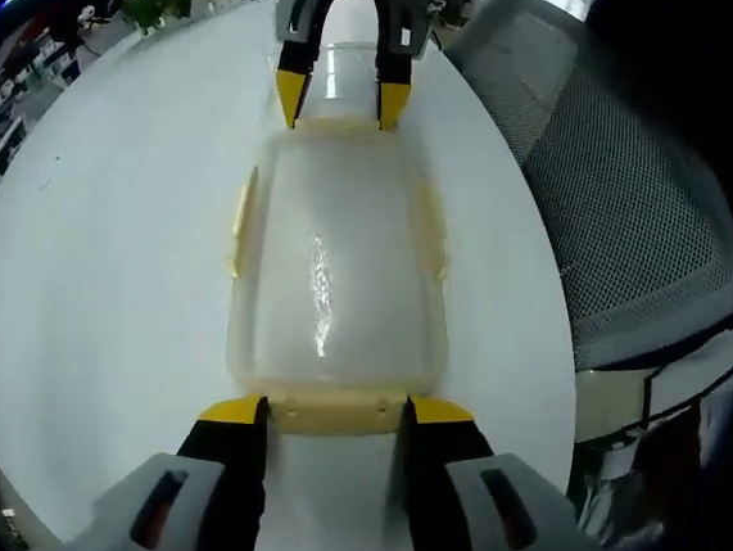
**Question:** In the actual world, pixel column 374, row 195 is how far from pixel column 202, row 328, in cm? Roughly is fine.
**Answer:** 13 cm

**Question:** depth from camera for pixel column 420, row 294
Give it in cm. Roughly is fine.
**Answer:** 14 cm

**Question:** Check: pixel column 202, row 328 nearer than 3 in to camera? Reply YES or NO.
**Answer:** NO

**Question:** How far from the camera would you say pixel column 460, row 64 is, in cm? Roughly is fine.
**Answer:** 29 cm

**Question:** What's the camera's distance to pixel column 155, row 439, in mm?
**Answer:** 98 mm

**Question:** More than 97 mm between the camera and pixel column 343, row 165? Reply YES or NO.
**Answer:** YES

